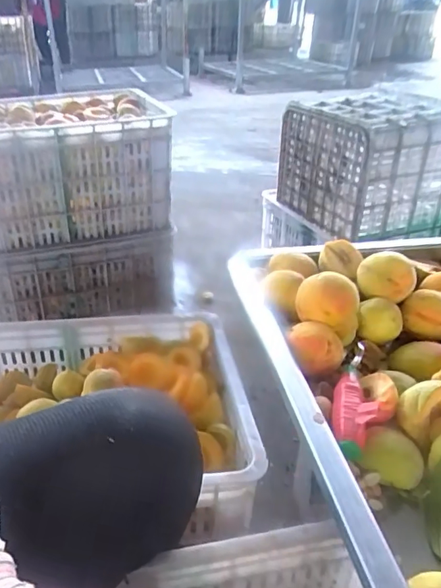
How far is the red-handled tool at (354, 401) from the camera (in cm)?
44.4
